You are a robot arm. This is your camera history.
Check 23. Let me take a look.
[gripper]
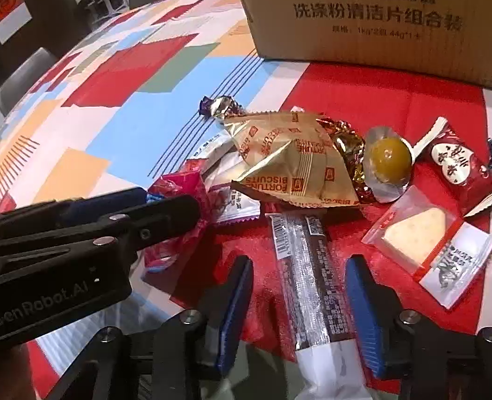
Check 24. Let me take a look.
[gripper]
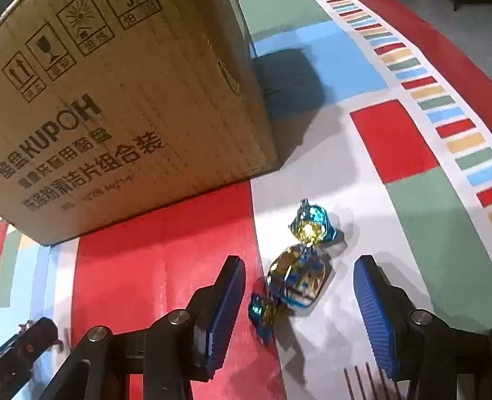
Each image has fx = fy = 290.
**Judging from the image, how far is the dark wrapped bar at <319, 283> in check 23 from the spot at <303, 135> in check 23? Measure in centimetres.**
7.2

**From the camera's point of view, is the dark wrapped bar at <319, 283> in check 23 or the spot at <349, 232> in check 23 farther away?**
spot at <349, 232> in check 23

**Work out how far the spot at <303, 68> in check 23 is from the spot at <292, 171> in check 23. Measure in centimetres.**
15.3

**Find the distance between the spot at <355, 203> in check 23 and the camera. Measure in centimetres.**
14.1

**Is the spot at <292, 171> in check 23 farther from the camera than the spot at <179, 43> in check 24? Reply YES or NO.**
YES

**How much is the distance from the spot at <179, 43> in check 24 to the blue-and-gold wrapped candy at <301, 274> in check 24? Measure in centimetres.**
10.4

